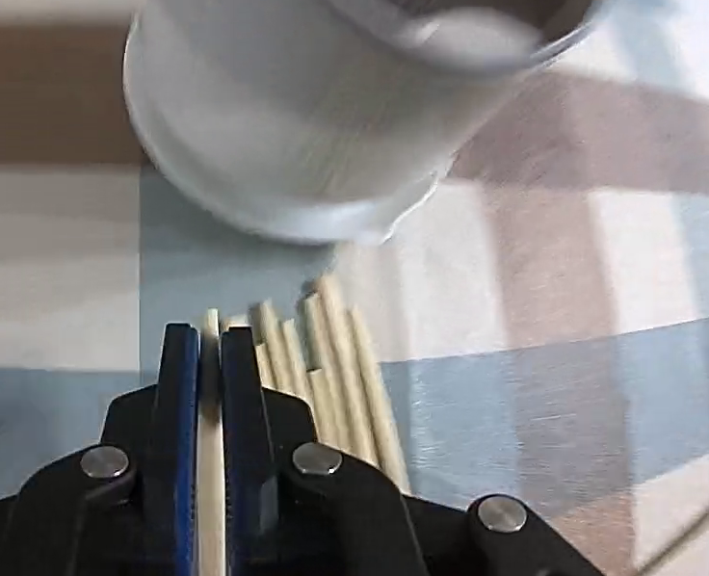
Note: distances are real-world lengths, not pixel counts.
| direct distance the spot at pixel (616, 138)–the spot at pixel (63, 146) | 9.5 in |
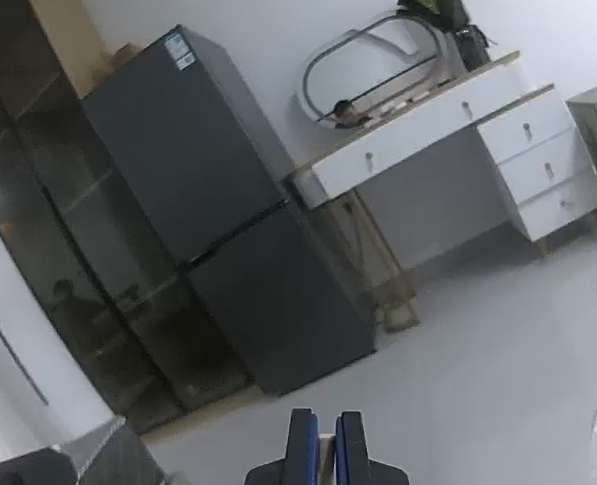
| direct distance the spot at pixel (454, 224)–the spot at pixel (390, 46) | 33.5 in |
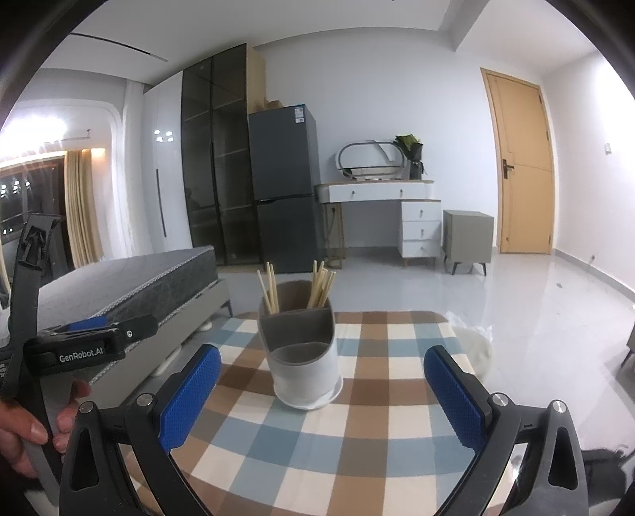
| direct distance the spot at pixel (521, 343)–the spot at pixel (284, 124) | 83.3 in |
